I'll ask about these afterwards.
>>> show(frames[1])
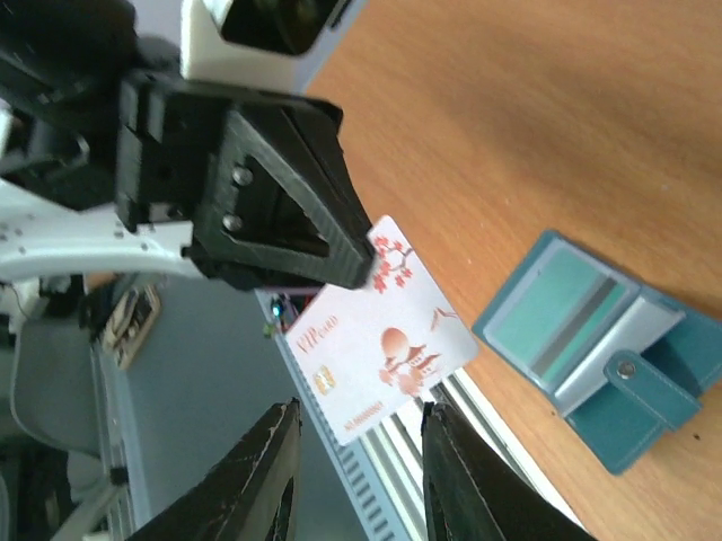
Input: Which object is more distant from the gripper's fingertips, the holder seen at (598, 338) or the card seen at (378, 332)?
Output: holder
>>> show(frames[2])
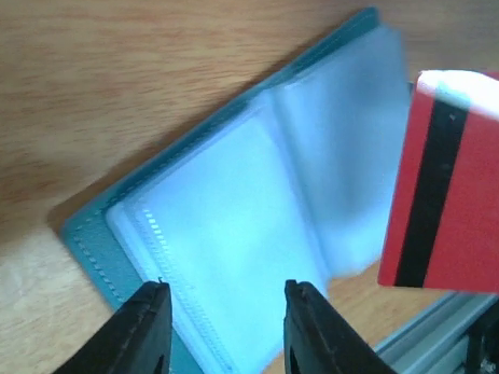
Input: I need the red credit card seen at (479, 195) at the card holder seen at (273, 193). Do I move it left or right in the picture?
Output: left
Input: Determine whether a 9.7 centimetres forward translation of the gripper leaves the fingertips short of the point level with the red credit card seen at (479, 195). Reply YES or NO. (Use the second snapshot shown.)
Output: NO
